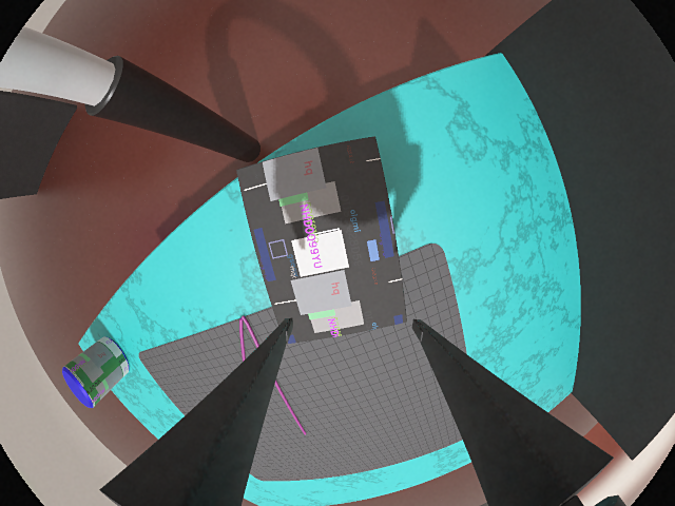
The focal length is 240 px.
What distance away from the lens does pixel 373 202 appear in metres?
0.18

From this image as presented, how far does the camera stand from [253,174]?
0.588 ft

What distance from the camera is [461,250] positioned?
0.22m

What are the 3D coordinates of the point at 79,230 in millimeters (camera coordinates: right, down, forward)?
(-1500, -132, 817)

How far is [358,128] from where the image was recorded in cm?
19.4

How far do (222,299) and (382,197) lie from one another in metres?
0.19

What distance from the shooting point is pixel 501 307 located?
0.766ft

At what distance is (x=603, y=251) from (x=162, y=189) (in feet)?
4.07

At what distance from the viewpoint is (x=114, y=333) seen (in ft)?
0.82

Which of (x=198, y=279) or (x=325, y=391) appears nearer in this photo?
(x=198, y=279)

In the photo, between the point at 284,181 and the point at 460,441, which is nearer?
the point at 284,181

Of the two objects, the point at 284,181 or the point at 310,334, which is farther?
the point at 310,334

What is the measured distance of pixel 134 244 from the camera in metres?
0.83

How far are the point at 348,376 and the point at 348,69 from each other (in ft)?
3.00

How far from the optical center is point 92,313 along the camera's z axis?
0.94 meters

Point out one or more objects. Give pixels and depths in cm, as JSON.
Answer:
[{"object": "box", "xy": [326, 239], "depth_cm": 19.1}, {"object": "can", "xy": [101, 367], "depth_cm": 20.2}]

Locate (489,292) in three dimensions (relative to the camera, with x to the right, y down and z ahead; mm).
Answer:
(170, 44, 229)

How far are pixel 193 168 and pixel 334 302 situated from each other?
34.23 inches
